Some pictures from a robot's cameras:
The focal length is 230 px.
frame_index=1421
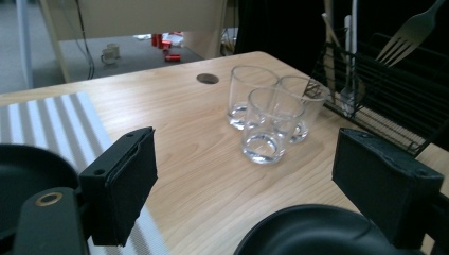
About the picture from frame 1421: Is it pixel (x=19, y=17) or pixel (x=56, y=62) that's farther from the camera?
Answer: Pixel (x=56, y=62) is the more distant one.
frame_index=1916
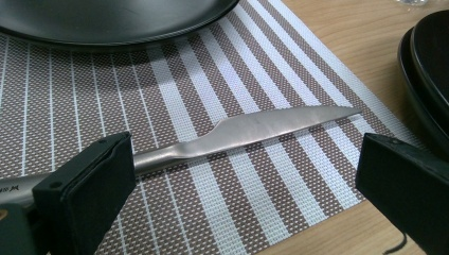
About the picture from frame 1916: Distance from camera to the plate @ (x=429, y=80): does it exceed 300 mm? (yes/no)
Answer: no
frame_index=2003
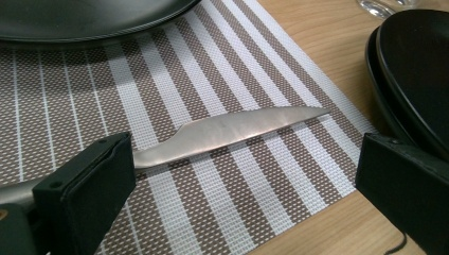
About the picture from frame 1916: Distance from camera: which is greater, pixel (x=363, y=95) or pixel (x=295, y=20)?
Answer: My answer is pixel (x=295, y=20).
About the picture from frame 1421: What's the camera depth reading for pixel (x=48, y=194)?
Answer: Maybe 61 mm.
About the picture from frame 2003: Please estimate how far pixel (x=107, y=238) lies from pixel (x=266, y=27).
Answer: Somewhere around 197 mm.
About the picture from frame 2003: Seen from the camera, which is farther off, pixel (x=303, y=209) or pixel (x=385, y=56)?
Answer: The farther one is pixel (x=385, y=56).
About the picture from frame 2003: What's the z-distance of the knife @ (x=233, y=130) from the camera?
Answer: Depth: 132 mm.
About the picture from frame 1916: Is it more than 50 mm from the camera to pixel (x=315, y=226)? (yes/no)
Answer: yes
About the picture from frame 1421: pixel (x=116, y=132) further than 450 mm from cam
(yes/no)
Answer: no
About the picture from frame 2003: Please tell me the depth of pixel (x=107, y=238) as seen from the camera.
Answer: Estimated at 96 mm.
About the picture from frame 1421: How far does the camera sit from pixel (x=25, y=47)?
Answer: 1261 mm from the camera.
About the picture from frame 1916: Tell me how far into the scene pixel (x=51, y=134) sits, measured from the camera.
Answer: Roughly 125 mm from the viewpoint.
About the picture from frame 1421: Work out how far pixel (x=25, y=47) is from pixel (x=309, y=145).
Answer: About 1593 mm.
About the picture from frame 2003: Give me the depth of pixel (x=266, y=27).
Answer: Somewhere near 208 mm.
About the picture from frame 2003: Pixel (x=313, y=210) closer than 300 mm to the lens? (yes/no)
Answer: yes
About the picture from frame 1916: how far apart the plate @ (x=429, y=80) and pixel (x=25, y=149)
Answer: They're about 226 mm apart.
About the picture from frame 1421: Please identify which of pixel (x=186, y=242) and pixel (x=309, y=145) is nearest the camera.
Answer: I'd say pixel (x=186, y=242).
